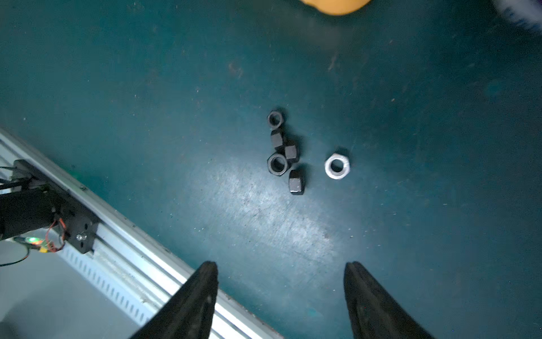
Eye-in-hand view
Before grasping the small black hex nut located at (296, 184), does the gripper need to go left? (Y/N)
N
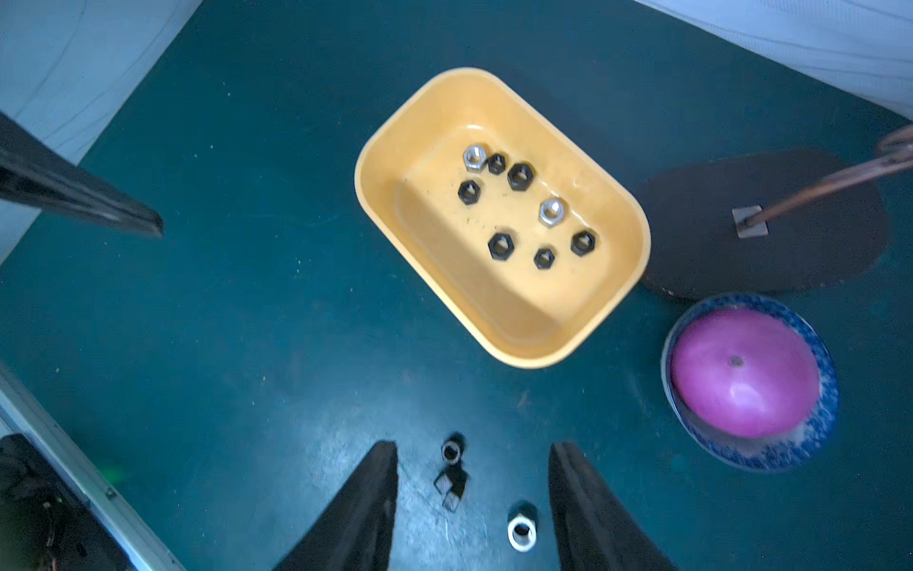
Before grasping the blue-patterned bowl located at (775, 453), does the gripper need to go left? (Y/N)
N
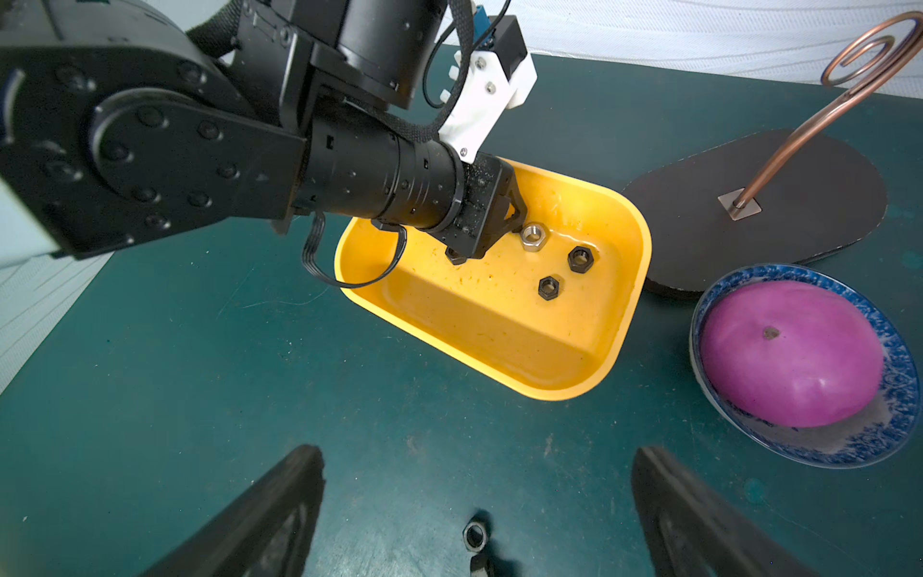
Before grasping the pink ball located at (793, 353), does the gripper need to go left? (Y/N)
N
